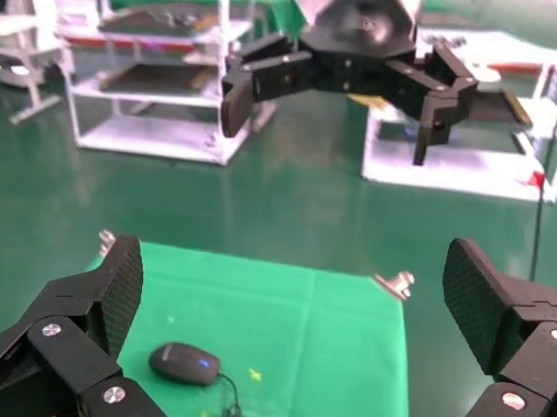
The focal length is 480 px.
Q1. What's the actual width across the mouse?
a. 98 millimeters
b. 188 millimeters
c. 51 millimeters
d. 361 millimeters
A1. c

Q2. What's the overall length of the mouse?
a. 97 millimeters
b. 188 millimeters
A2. a

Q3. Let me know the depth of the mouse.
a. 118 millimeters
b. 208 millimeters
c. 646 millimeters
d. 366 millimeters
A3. c

